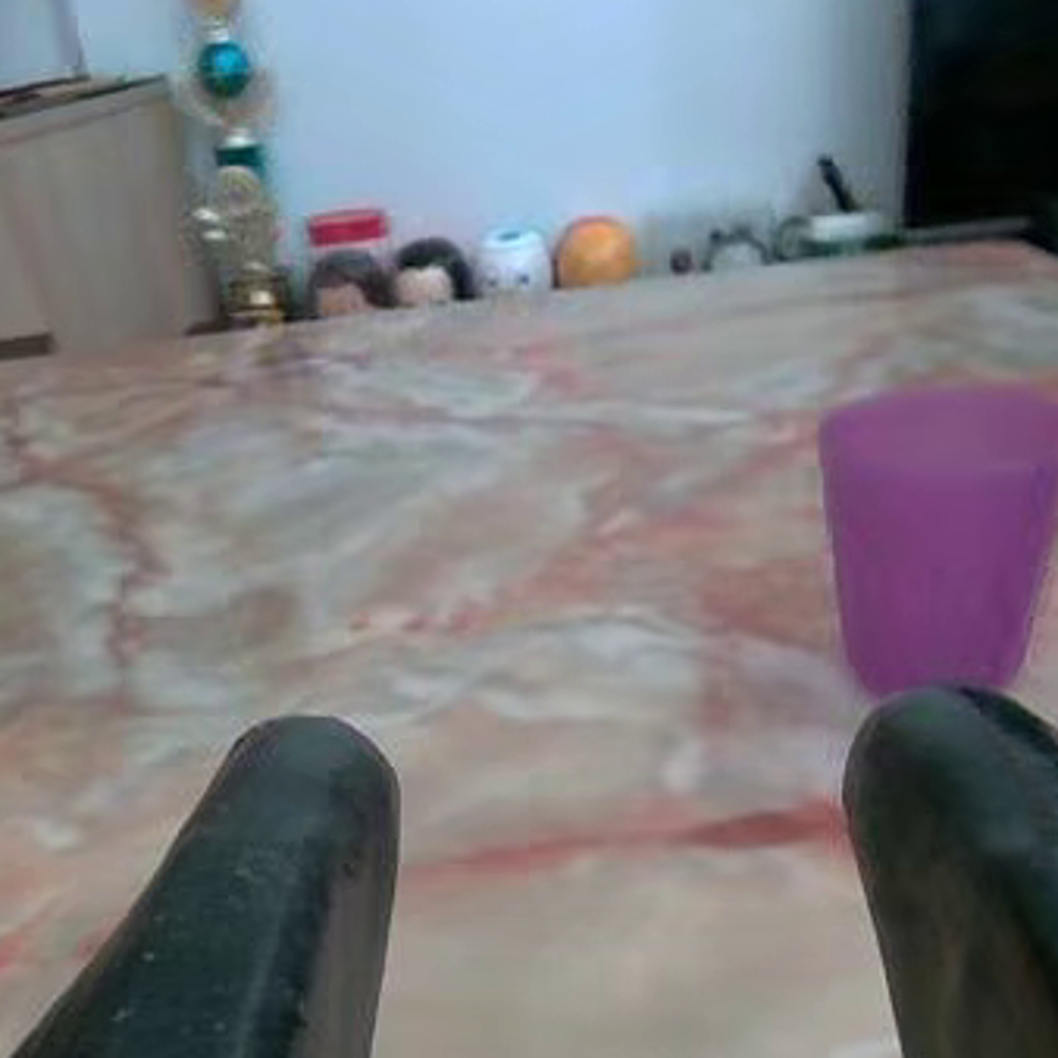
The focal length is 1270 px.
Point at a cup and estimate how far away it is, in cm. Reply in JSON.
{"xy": [937, 514], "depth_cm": 34.9}
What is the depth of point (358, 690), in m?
0.44
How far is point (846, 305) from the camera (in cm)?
84.9
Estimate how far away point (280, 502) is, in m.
0.63
